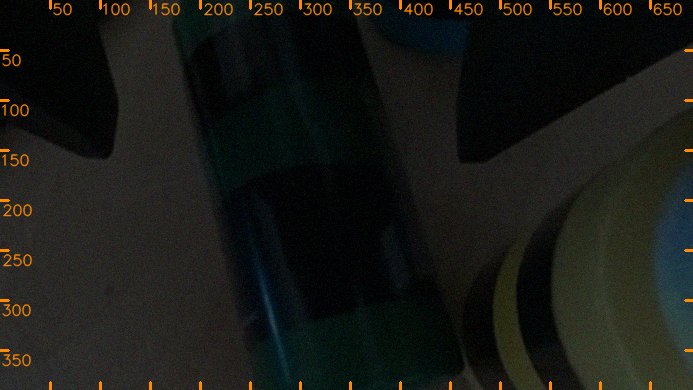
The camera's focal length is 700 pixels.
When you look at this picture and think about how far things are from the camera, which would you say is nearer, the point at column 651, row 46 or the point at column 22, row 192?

The point at column 651, row 46.

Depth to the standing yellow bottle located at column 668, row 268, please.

5.6 cm.

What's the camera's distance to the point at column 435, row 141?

14.2 cm.

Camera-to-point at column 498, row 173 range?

14.0 cm.

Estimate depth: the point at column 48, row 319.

13.2 cm.

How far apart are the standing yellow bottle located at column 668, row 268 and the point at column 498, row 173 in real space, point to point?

8.4 cm.

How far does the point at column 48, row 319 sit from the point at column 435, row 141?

8.3 cm.

